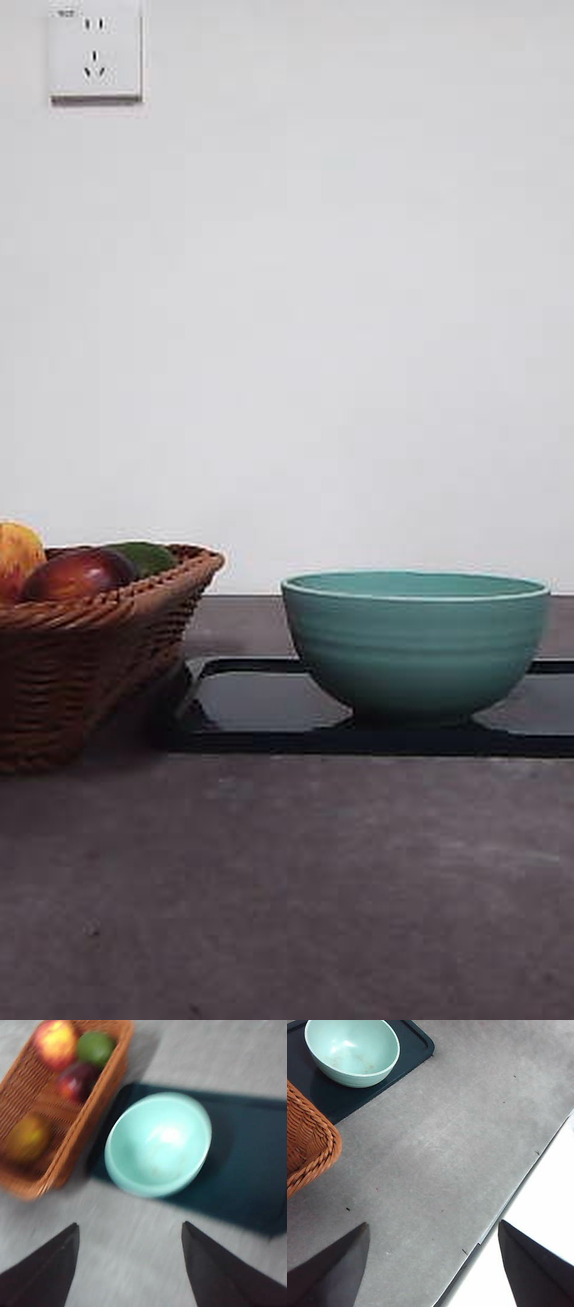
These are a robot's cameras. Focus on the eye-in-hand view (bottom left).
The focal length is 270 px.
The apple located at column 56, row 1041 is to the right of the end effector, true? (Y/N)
N.

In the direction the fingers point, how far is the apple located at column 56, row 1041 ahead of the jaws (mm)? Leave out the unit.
374

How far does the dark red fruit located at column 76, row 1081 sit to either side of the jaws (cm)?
left by 7.5

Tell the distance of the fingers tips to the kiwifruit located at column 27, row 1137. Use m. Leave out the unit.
0.323

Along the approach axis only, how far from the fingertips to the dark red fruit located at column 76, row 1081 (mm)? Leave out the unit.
307

